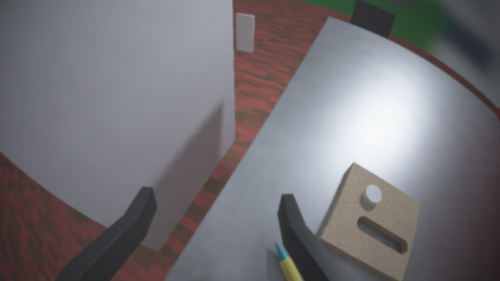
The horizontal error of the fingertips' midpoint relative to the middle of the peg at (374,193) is 0.153 metres.
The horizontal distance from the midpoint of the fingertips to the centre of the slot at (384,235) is 0.160 metres.
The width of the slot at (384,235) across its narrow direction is 0.016 metres.
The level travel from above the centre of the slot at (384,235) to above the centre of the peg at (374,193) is 0.044 metres.
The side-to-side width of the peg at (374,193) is 0.020 metres.
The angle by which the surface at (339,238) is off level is 0 deg.
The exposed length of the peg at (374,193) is 0.006 metres.
